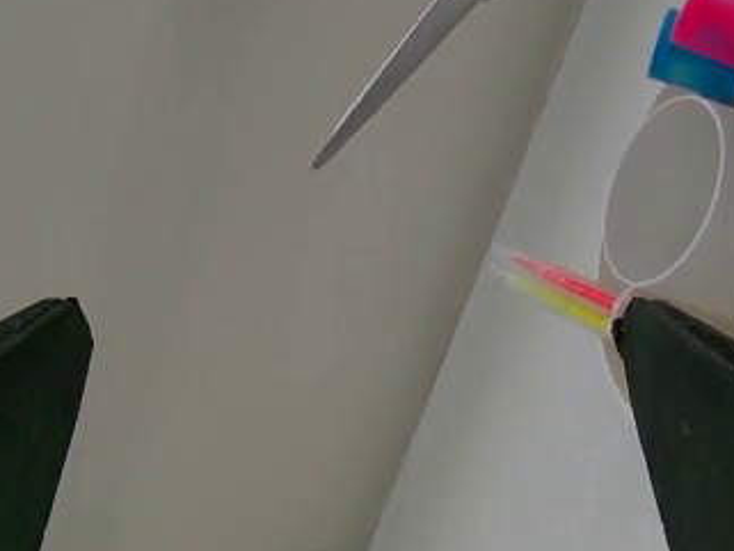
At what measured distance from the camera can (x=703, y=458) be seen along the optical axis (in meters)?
0.114

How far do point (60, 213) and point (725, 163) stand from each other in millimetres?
544

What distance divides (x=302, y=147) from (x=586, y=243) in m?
0.240

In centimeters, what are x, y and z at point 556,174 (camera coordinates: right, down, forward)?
(13.4, -7.1, 62.5)

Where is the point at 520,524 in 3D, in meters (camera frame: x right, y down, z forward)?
(0.093, 0.150, 0.549)

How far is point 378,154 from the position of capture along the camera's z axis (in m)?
0.697

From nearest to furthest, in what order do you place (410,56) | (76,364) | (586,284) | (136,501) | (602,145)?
(76,364)
(410,56)
(586,284)
(602,145)
(136,501)

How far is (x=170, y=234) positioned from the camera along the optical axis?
0.695m

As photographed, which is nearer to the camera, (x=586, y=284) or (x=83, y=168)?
(x=586, y=284)

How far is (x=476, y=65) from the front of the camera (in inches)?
26.94

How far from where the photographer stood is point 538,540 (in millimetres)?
523

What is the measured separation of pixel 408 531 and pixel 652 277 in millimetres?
490

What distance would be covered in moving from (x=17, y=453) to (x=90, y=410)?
2.109ft

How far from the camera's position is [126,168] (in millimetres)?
671

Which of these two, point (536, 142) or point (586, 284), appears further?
point (536, 142)

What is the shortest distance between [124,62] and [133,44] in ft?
0.049

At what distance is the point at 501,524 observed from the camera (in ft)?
1.875

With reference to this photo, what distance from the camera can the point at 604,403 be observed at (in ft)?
1.615

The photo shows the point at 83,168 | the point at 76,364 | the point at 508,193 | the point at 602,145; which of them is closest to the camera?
the point at 76,364

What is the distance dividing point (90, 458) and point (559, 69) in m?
0.491

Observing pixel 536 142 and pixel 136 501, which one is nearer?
pixel 536 142

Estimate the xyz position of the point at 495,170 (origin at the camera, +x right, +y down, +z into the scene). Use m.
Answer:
(0.103, -0.085, 0.716)

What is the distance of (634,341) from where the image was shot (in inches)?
5.69
